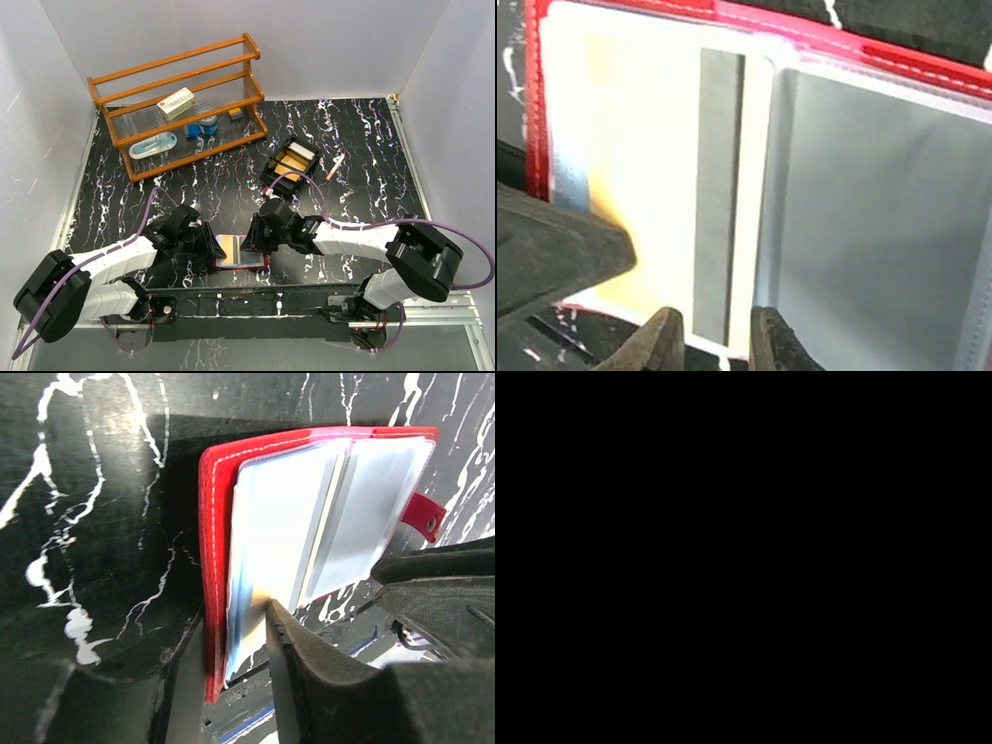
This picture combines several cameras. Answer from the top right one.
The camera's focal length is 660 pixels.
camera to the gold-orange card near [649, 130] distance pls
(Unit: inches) 6.9
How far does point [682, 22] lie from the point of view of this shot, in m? 0.161
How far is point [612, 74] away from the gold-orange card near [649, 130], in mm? 17
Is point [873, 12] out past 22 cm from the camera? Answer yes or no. no
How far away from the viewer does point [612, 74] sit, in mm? 175
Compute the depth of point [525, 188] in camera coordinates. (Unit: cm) 20.5
